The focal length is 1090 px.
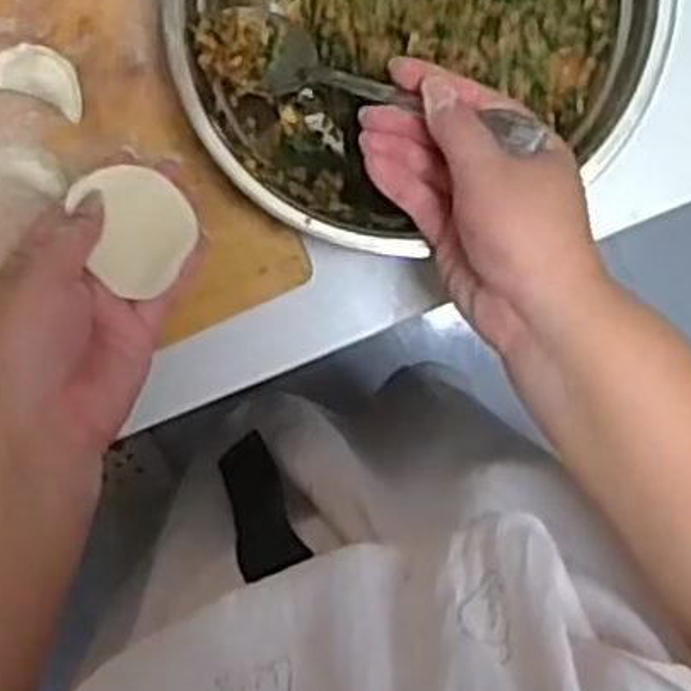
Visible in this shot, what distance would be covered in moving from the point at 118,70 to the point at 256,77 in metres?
0.09

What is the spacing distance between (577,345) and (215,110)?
0.21m

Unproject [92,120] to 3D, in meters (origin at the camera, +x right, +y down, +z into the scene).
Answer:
(-0.133, -0.118, 0.566)

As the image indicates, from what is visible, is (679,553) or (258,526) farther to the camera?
(258,526)

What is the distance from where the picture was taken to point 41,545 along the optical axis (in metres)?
0.40

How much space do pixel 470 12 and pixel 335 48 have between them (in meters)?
0.07

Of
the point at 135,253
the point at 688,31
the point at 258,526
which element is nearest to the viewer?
the point at 135,253

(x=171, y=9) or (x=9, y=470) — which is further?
(x=171, y=9)

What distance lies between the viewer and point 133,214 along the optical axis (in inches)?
18.61

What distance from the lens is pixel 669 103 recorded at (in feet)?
2.04

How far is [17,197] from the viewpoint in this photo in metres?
0.56

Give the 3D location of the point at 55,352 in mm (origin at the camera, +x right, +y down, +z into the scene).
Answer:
(-115, 3, 422)

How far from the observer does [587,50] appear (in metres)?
0.55

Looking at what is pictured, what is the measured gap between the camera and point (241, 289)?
1.892 ft

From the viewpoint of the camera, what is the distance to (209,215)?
56.0 centimetres

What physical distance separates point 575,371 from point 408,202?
0.374ft

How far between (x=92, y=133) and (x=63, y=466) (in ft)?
0.74

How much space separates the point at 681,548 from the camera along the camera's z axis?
404mm

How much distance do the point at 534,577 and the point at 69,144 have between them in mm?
369

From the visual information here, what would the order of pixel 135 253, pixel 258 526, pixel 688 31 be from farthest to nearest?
pixel 688 31
pixel 258 526
pixel 135 253

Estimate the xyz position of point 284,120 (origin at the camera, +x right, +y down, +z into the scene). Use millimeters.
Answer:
(-33, -119, 580)

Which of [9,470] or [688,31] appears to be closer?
[9,470]

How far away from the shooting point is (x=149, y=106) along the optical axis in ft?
1.86
